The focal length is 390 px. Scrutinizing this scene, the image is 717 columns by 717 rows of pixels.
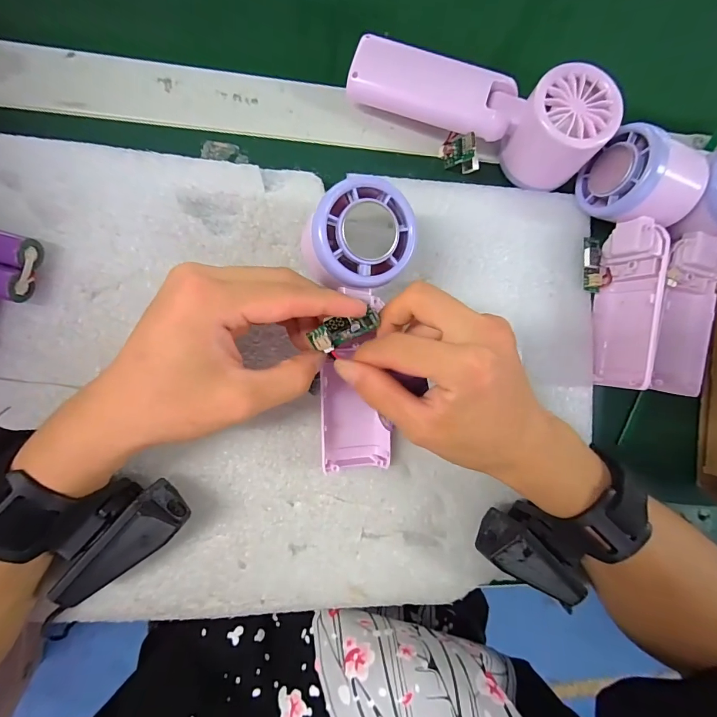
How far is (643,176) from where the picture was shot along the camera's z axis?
237 millimetres

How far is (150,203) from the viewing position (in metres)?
0.241

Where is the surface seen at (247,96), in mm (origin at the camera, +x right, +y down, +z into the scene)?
(-75, -175, 263)

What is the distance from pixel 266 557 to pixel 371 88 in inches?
11.95

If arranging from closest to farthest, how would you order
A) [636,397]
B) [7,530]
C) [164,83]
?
[7,530] → [164,83] → [636,397]

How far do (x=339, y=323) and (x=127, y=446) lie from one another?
11.3cm

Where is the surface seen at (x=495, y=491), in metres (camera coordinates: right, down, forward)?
(0.093, 0.090, 0.267)

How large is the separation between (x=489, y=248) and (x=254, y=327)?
0.554ft

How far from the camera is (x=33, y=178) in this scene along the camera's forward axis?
0.233m

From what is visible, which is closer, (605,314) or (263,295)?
(263,295)

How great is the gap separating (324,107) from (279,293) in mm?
170

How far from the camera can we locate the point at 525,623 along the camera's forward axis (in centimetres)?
38.1

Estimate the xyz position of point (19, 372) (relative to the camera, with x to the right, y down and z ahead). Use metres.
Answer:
(-0.197, 0.008, 0.228)

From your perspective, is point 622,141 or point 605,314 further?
point 605,314

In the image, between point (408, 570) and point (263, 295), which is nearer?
point (263, 295)

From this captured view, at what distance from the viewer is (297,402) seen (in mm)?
252

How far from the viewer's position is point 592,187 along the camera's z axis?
267mm

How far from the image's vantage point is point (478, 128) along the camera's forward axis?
0.251 metres

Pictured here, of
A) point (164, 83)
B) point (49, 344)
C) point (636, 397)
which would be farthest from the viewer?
point (636, 397)

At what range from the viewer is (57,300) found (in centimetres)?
23.2

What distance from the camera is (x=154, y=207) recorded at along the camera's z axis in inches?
9.51

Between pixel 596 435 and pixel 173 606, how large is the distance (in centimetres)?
30.0

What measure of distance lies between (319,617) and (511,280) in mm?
255
